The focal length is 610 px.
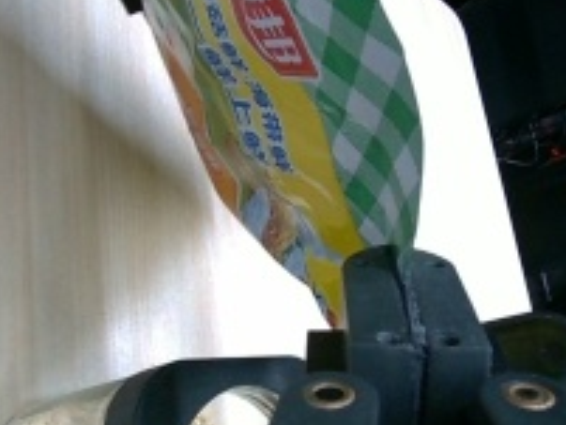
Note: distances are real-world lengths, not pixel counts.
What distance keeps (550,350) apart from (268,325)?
0.16 meters

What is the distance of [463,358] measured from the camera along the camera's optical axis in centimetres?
7.6

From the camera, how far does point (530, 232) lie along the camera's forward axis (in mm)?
1906

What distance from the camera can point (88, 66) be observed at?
277 mm

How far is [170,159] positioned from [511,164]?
1941 mm

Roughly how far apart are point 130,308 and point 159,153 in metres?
0.08

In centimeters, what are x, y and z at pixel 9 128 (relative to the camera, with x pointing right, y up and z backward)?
(-10.1, 3.1, -24.0)

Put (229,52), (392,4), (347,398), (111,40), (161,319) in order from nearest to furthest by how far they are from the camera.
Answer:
(347,398) → (229,52) → (161,319) → (111,40) → (392,4)

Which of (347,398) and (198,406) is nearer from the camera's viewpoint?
(347,398)

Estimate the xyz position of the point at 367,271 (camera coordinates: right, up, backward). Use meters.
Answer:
(0.015, -0.010, -0.103)

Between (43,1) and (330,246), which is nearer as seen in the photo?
(330,246)

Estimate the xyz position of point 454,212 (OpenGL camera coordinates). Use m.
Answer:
(0.146, 0.000, -0.509)

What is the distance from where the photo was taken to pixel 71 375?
8.79 inches

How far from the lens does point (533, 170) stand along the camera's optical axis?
2.06 m

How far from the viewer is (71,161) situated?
254 mm

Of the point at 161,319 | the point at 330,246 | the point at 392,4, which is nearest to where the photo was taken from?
the point at 330,246

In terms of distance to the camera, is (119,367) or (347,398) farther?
(119,367)

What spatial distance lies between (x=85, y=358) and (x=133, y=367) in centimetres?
2.0

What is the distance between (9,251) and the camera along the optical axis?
223 millimetres

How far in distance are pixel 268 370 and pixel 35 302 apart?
0.10 m

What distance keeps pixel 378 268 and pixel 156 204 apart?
18.7 centimetres

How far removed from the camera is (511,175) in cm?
208.1

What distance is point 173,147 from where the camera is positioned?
0.975 ft
